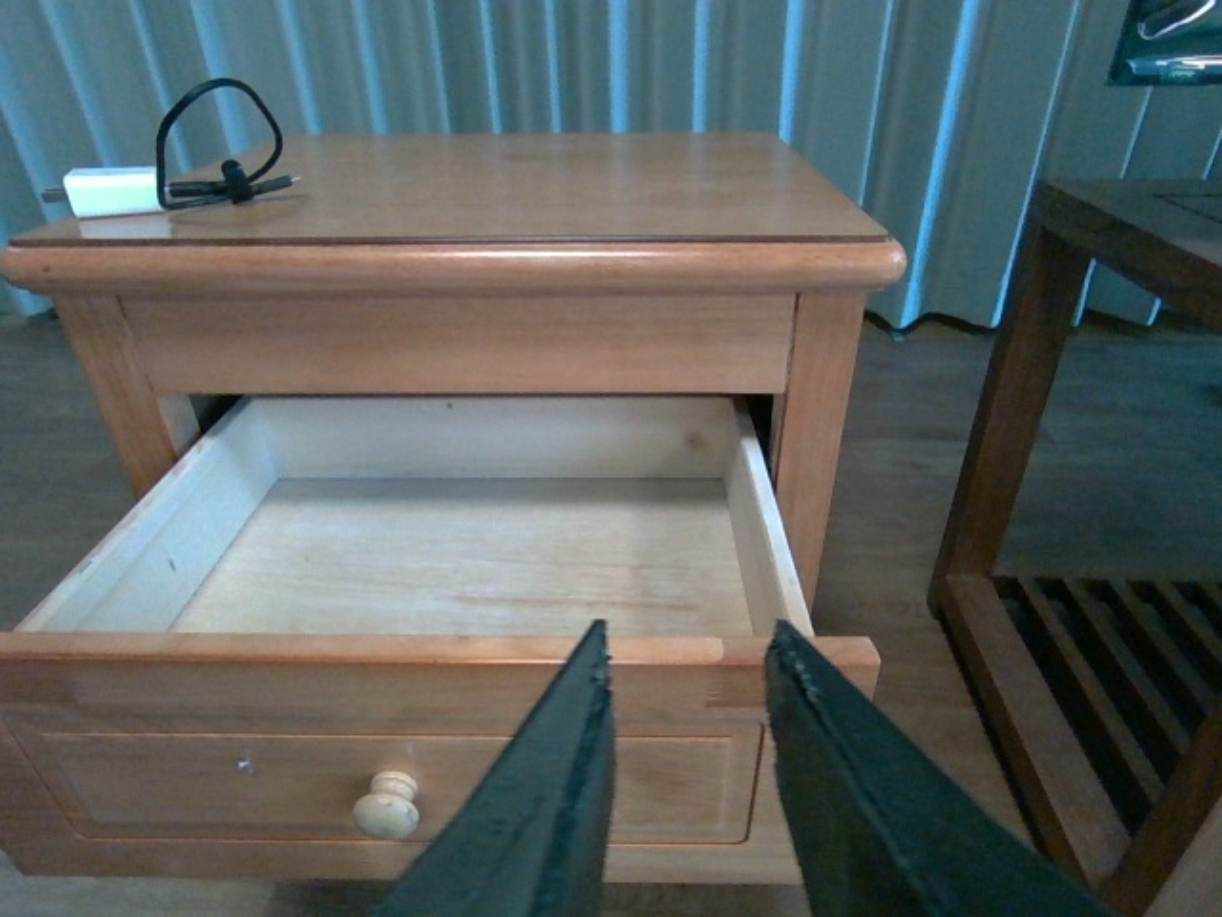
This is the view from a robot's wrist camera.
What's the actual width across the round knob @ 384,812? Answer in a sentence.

A grasp on the round knob @ 384,812 requires a jaw opening of about 24mm.

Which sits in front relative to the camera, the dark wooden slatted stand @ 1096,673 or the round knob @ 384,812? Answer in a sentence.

When the dark wooden slatted stand @ 1096,673 and the round knob @ 384,812 are compared by distance to the camera, the closer is the round knob.

